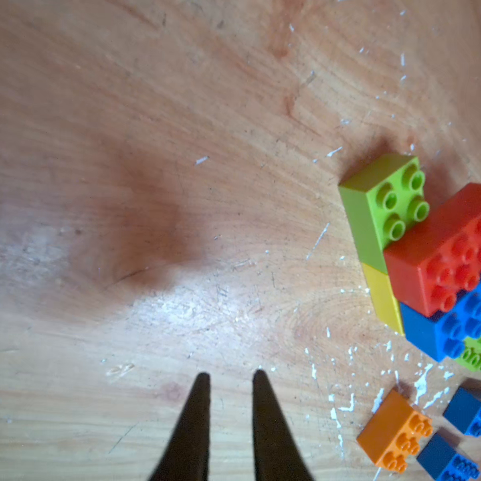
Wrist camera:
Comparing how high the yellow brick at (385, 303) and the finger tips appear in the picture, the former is higher.
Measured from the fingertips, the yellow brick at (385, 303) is 114 millimeters away.
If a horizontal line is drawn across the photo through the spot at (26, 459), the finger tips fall above it.
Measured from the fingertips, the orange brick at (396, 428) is 178 millimeters away.
